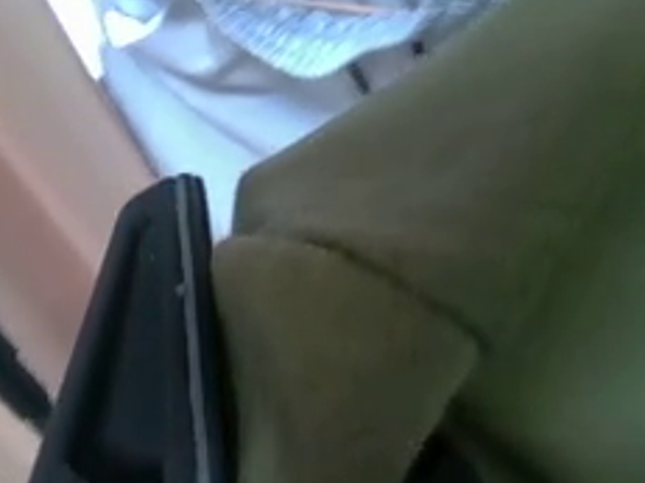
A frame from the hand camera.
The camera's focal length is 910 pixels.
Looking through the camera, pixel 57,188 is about 73.8 cm away.
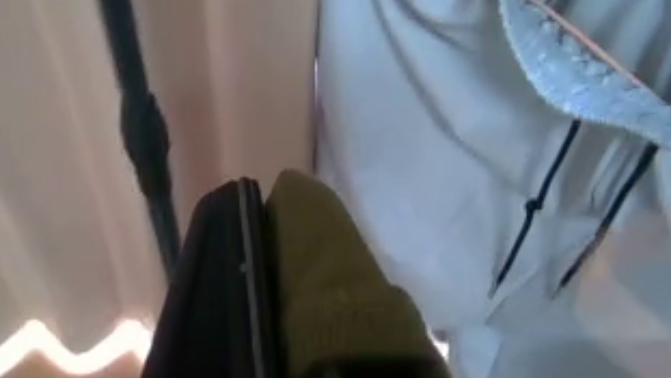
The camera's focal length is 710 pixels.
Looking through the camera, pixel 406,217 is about 64.6 cm away.
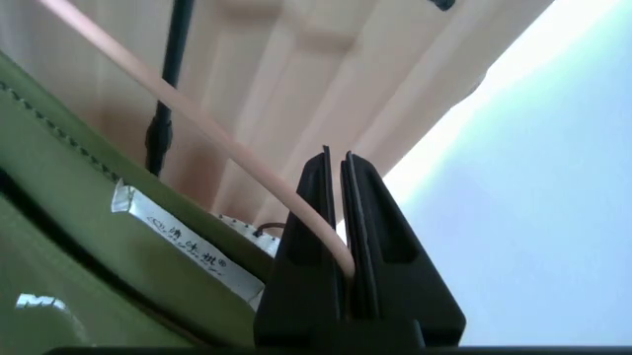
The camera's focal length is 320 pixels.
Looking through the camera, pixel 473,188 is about 90.6 cm away.
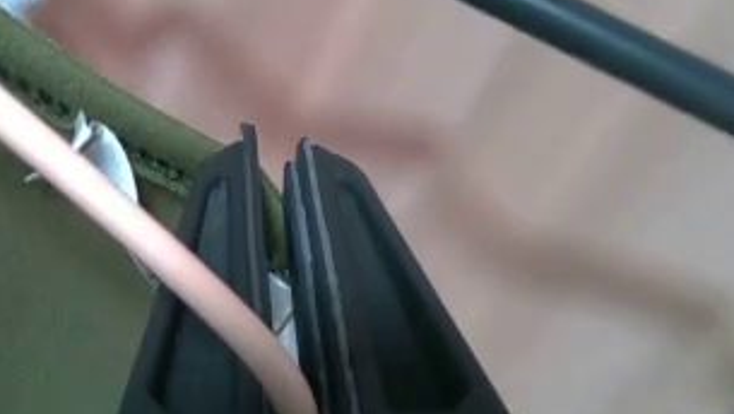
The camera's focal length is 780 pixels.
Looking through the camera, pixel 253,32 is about 58.0 cm away.
